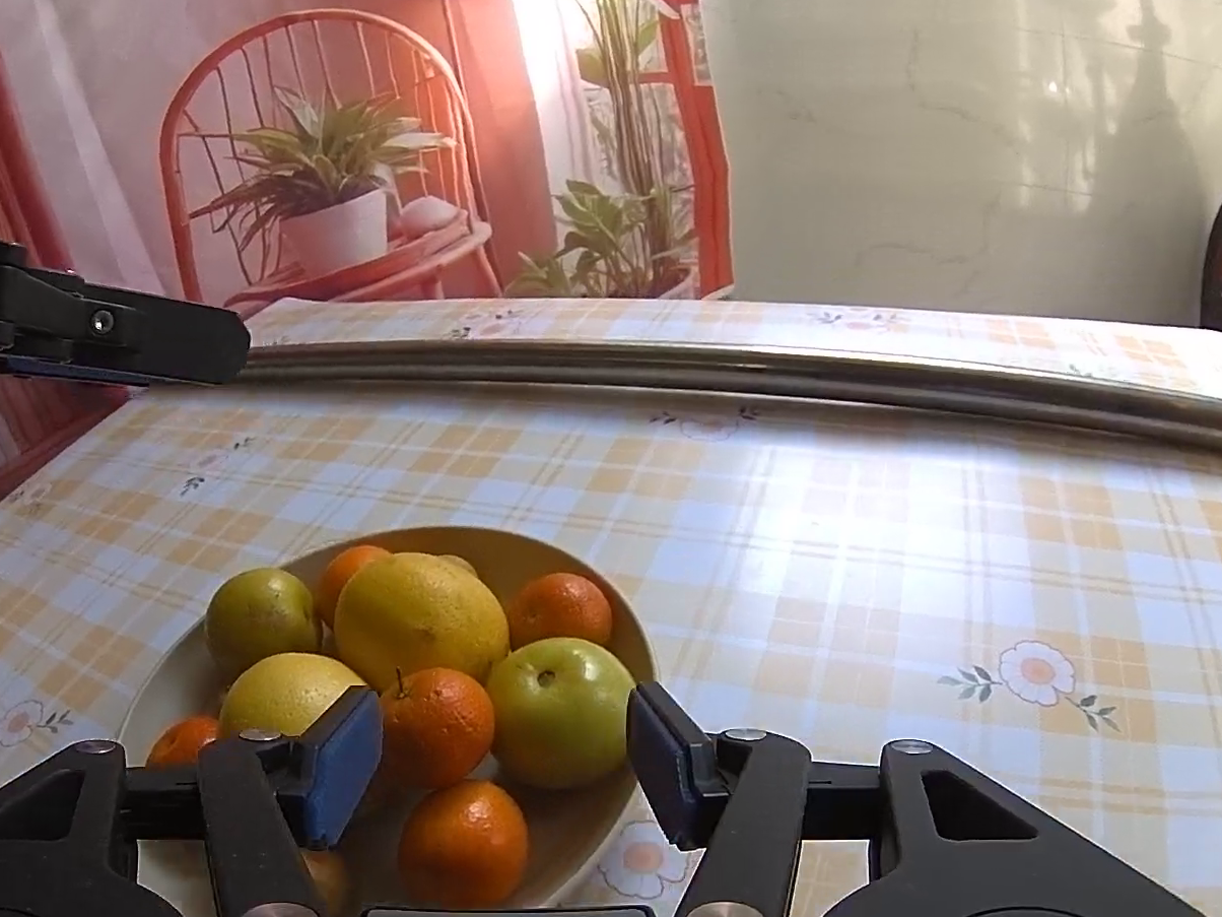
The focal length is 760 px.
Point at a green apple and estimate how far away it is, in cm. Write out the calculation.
Pixel: (558, 694)
Edges: (560, 638), (560, 788)
Size in pixels = 788 - 638 = 150 px
True size: about 4.5 cm
Distance from the camera = focal length * true size / size in pixels = 760 * 4.5 / 150 = 22.8 cm
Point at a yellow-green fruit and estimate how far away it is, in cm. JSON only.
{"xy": [412, 611], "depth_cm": 24.0}
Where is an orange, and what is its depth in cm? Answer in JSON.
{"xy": [463, 845], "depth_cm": 19.0}
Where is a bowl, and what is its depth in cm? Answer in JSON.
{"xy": [569, 827], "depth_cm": 21.5}
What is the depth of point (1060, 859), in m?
0.06
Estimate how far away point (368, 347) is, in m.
0.52
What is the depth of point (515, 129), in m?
0.95
